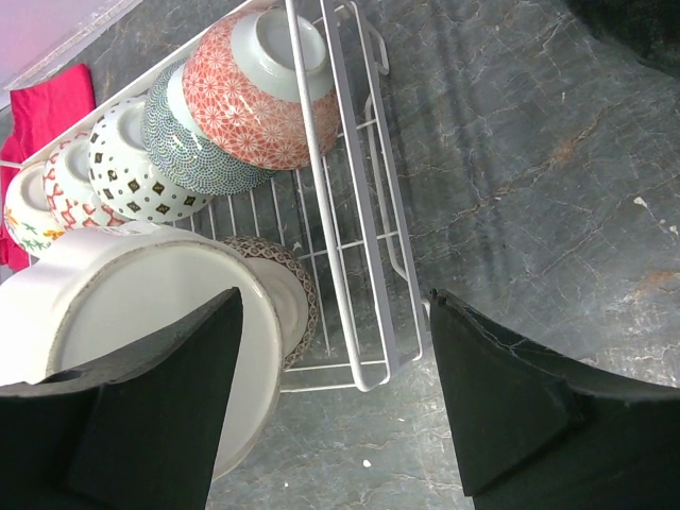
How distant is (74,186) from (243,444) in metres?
0.29

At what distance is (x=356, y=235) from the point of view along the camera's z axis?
1.188ft

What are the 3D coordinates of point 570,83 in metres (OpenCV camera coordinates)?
(0.156, -0.117, 0.278)

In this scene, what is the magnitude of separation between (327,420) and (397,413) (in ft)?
0.23

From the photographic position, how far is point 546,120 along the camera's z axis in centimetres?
28.5

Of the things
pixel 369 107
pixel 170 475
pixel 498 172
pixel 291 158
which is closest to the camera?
pixel 170 475

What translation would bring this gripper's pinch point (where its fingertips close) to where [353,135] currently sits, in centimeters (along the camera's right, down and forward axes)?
(1.0, -8.9, 9.7)

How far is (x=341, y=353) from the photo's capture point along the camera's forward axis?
370mm

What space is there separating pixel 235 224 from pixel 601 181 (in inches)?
12.71

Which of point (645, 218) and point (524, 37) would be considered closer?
point (645, 218)

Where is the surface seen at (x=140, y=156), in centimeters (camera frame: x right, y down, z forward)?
(-15.3, -7.7, 31.7)

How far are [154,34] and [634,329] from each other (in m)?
0.57

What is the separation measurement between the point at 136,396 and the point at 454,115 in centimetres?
30.6

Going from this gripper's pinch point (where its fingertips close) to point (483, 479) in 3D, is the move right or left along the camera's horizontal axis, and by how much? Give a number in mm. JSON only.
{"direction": "right", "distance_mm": 35}

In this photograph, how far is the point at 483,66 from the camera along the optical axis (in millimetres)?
306

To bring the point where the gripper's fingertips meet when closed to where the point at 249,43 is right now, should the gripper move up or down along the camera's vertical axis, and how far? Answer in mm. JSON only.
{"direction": "up", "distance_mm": 143}

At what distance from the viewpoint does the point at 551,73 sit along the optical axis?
11.15 inches

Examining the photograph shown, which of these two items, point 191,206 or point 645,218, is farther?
point 191,206

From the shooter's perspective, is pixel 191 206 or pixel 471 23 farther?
pixel 191 206

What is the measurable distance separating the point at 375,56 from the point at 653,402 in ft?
1.17

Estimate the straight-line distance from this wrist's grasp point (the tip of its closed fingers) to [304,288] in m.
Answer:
0.15

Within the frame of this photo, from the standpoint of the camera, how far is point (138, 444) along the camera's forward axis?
72 mm

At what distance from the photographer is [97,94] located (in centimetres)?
56.4

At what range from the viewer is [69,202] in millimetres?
362

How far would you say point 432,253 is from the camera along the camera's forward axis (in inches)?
12.89

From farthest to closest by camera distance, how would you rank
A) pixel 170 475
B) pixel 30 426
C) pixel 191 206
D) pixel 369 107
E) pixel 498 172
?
1. pixel 191 206
2. pixel 369 107
3. pixel 498 172
4. pixel 170 475
5. pixel 30 426

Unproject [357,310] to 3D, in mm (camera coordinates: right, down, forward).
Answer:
(15, 48, 363)
